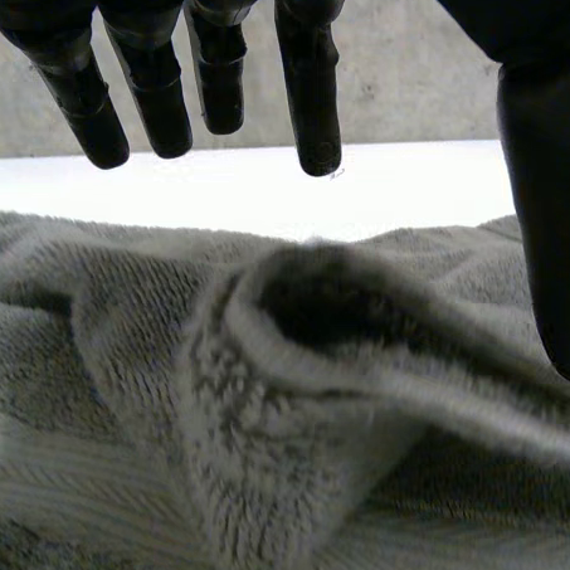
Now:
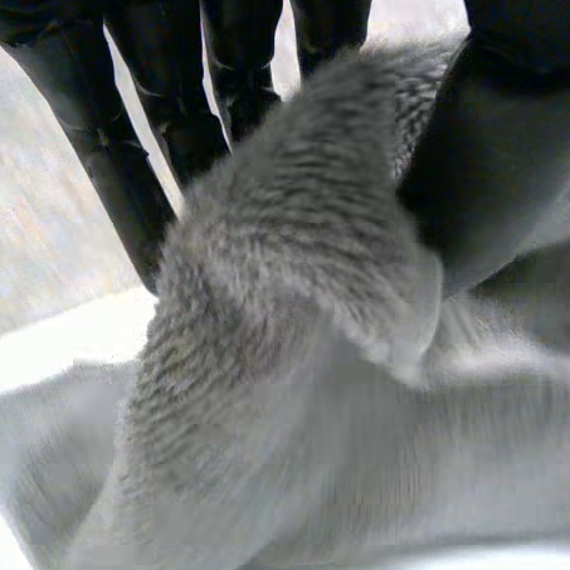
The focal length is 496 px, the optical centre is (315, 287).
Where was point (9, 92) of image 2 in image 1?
out of view
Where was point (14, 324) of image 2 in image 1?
[43, 144]
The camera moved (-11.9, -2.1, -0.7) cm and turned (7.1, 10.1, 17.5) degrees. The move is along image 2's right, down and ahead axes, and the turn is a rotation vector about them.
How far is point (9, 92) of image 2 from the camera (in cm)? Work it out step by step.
Match in image 1: out of view, so can't triangulate
Depth ≈ 48.6 cm
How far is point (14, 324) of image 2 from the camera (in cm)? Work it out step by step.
Match in image 1: (43, 144)
Lens distortion: small
With the camera's turn undone = (43, 144) rotated by (-7.1, -10.1, -17.5) degrees = (-103, 305)
Shift in x = -103 - 14 = -117 px
Pixels from centre = -103 - 315 = -418 px
Depth = (focal length * move right - pixels from centre * move ahead) / shift = (496 * (-11.9) - (-418) * (-0.7)) / (-117) = (-5902.4 - 292.6) / (-117) = -6195 / (-117) = 52.9 cm
